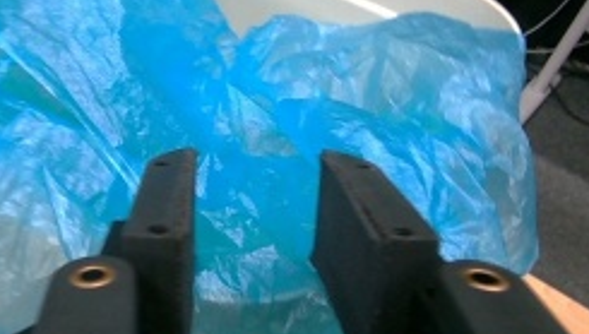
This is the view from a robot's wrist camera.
(1) Work out how much farther the spot at pixel (546, 251) lies from the camera than the spot at pixel (402, 10) does. (in cm) Number only.
Solution: 114.2
(2) Taking depth into account, what's the distance between the spot at pixel (342, 303) and the spot at pixel (402, 10) (cm)? Number only.
Solution: 16.3
(3) From where this photo was taken, how far away is the spot at pixel (378, 15) (cm)? Number only.
Solution: 22.9
(4) Need to know how much deeper the spot at pixel (582, 303) is than the spot at pixel (342, 303). (in cm) Number only.
Solution: 118.6
(5) Need depth of the spot at pixel (400, 294) from the camera. (in cm) Number only.
Solution: 8.0
(6) What's the distance to the spot at pixel (378, 195) from the camera position (cm)? Number only.
Solution: 9.1
(7) So how far is the spot at pixel (378, 195) from the spot at pixel (546, 251) (cm)? Number only.
Solution: 141.8
(8) Estimate, in the real 3D scene, the distance from the spot at pixel (378, 15) to the spot at pixel (400, 294). (in cm) Number only.
Solution: 17.2
